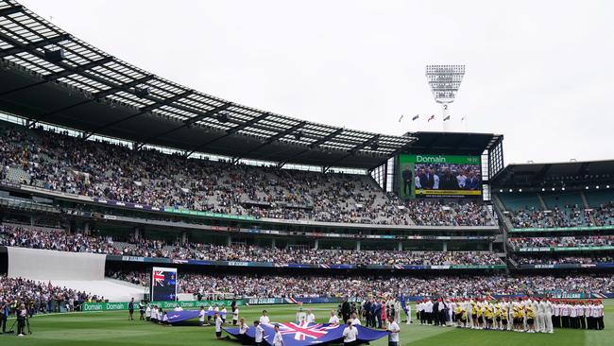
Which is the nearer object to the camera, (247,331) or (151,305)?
(247,331)

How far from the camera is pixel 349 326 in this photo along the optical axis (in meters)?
22.2

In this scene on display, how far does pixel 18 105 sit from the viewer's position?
63.2m

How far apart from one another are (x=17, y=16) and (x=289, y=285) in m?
45.6

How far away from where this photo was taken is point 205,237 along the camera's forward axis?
7869 centimetres

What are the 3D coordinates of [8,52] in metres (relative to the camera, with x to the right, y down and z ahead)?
(-26.49, -10.67, 50.00)

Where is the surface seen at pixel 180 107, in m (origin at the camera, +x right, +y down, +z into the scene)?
(-15.03, -7.82, 67.25)

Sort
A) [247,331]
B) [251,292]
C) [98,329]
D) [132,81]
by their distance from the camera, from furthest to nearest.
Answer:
[251,292]
[132,81]
[98,329]
[247,331]

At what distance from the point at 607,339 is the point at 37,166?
2144 inches

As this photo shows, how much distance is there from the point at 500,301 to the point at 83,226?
4812 centimetres

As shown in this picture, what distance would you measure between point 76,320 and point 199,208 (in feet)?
119

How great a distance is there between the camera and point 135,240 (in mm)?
67750

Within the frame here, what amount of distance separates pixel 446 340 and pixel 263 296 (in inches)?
1764

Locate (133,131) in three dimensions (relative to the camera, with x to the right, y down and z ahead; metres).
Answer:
(-23.07, -5.47, 75.12)

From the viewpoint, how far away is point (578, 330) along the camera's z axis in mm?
31844

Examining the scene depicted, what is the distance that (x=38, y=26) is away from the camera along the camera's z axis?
4738 cm

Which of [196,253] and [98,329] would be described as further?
[196,253]

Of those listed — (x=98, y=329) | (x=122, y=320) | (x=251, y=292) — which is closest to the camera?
(x=98, y=329)

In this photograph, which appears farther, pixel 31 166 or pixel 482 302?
pixel 31 166

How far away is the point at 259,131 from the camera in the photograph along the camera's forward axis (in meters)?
79.0

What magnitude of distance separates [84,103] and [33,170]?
31.7 ft

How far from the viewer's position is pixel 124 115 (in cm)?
6838

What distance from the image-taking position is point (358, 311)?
1773 inches
